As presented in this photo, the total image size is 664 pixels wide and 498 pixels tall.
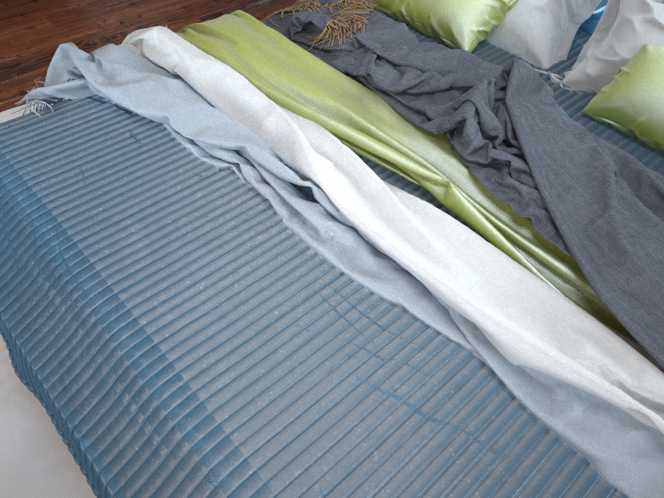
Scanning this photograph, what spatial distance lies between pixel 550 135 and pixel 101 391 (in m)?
1.17

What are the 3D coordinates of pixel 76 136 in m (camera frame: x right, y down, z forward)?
(-0.69, -0.30, 1.77)

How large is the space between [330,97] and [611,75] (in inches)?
34.4

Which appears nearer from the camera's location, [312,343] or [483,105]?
[312,343]

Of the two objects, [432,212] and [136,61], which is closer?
[432,212]

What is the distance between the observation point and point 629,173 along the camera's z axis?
1.58 m

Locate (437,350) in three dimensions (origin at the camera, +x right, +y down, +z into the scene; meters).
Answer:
(0.21, 0.20, 1.38)

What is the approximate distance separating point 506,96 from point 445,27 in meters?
0.59

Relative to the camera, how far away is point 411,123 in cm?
177

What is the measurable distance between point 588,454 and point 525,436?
0.35 ft

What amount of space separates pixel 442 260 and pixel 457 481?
0.45 meters

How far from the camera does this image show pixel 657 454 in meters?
1.20

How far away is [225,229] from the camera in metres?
1.57

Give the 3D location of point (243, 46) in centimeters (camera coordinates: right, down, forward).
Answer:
(-27, -61, 196)

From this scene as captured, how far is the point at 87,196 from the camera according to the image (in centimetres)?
162

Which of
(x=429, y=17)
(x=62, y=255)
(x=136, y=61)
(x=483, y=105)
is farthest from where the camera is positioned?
(x=429, y=17)

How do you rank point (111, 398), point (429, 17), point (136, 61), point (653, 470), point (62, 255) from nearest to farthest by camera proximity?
point (653, 470) < point (111, 398) < point (62, 255) < point (136, 61) < point (429, 17)

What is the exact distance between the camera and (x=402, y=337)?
1.40 m

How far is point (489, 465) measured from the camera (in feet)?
4.04

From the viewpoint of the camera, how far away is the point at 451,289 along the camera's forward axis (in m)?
1.35

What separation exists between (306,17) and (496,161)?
2.86 feet

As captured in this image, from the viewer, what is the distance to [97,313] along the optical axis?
141 centimetres

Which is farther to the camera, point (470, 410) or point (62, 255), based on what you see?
point (62, 255)
